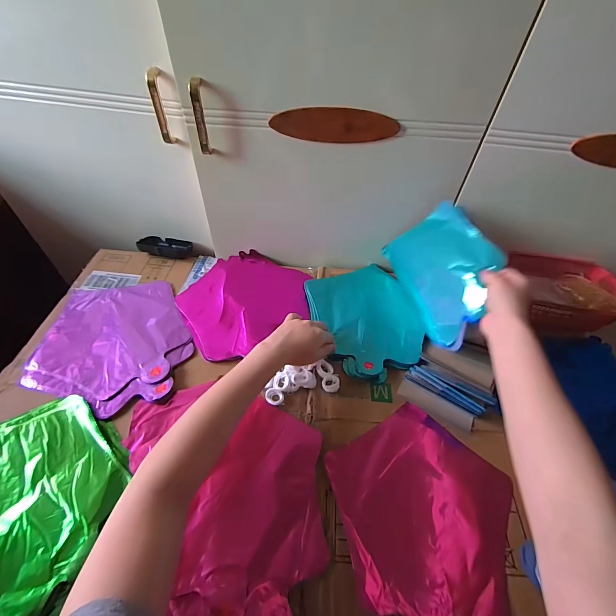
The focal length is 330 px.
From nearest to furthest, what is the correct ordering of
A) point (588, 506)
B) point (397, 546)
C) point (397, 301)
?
point (588, 506), point (397, 546), point (397, 301)

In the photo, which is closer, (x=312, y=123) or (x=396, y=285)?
(x=312, y=123)

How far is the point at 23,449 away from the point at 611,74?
1203mm

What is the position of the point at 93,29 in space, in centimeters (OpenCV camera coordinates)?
(-107.4, -139.4, 163.6)

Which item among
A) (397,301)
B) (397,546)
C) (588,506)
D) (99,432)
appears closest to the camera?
(588,506)

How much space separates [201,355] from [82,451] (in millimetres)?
198

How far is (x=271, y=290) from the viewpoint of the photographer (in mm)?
643

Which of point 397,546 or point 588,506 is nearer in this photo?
point 588,506

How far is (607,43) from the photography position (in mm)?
638

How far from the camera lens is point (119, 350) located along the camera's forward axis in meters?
0.534

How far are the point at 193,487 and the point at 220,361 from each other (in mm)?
224

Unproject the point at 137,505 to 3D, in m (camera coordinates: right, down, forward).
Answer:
(-0.157, 0.182, 0.301)

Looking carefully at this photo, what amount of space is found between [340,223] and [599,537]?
588 mm

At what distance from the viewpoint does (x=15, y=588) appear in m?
0.346

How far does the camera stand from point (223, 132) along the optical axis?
0.505 m

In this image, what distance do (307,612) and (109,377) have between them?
0.406m

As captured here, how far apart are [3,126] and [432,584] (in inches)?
43.20

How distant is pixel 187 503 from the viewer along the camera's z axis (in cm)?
31.9

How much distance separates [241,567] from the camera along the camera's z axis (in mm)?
366

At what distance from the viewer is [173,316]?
0.590 m

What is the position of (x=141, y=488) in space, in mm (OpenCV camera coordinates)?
(-159, 172, 312)

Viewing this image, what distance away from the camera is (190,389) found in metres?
0.508

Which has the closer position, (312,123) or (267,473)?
(267,473)
